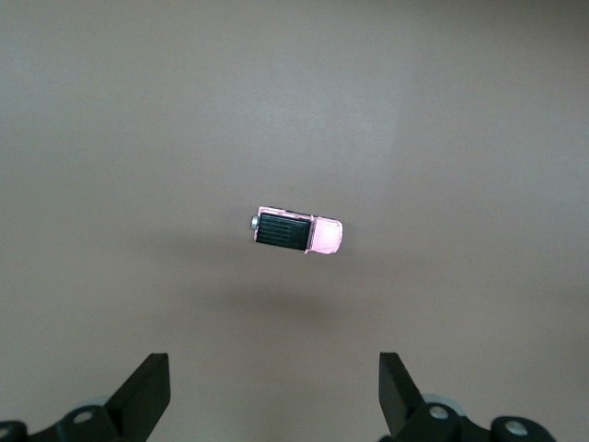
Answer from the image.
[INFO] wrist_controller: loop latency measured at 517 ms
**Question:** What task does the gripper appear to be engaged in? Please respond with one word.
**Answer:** Grasping

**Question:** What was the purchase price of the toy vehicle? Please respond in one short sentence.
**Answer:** The price of the toy vehicle cannot be determined from the photo.

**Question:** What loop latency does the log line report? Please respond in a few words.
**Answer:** 517 ms

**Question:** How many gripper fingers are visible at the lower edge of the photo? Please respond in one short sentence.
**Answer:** There are two gripper fingers visible.

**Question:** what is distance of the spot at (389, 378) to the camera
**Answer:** 132 millimetres, roughly.

